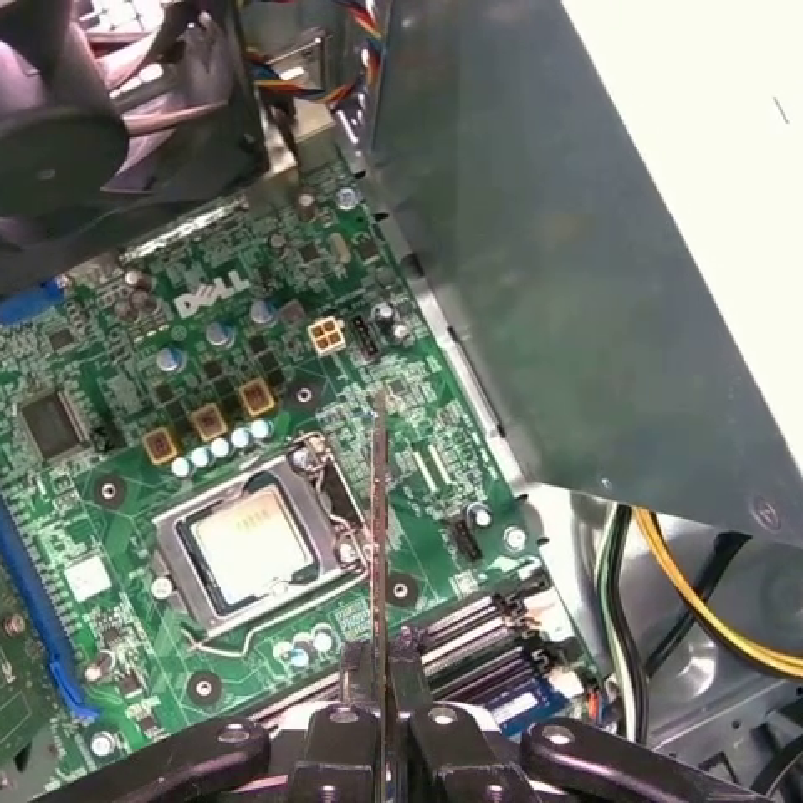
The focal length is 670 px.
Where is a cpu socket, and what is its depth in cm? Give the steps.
Location: (246, 547)
Endpoints: (226, 481), (291, 602)
Size in the image = √((291 − 226)² + (602 − 481)²) = 137 px
True size ≈ 4.6 cm
Depth = focal length × true size ÷ size in the image = 670 × 4.6 ÷ 137 = 22.5 cm
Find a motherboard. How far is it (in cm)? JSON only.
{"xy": [94, 492], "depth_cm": 23.0}
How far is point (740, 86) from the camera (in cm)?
9.2
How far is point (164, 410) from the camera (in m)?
0.23
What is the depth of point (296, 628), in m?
0.23
